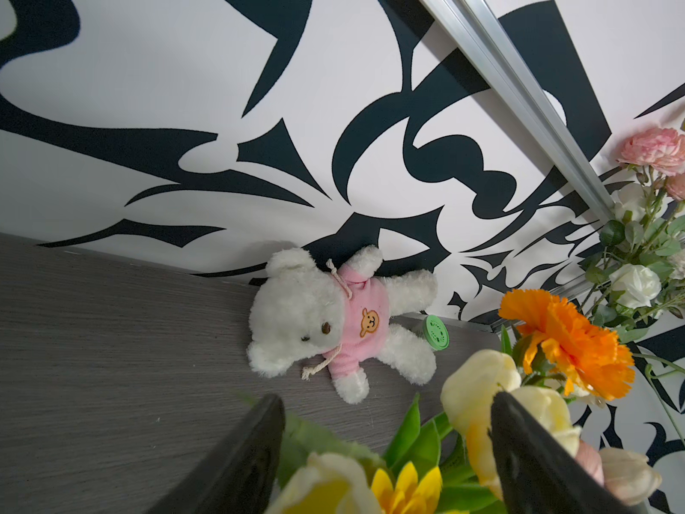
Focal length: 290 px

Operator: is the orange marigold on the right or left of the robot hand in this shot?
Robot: right
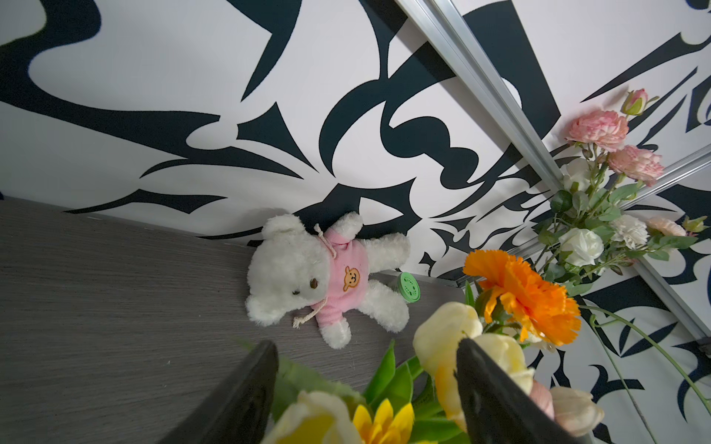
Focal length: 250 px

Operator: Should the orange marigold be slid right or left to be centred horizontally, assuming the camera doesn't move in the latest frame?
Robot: left
